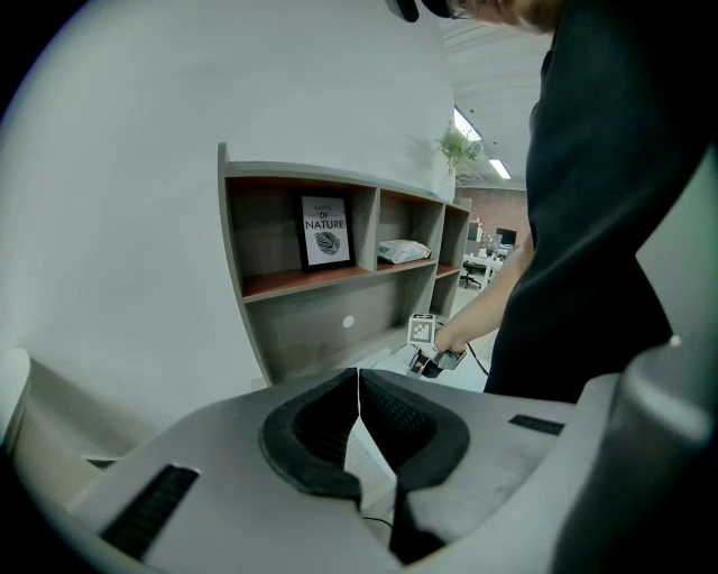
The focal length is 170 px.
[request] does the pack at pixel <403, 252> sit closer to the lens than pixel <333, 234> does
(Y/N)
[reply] N
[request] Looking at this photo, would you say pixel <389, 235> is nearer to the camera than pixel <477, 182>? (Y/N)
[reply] Y
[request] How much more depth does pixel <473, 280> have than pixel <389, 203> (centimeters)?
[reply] 271.8 cm
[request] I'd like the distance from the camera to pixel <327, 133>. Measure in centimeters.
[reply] 35.1 cm
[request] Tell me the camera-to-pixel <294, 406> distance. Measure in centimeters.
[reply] 6.2 cm
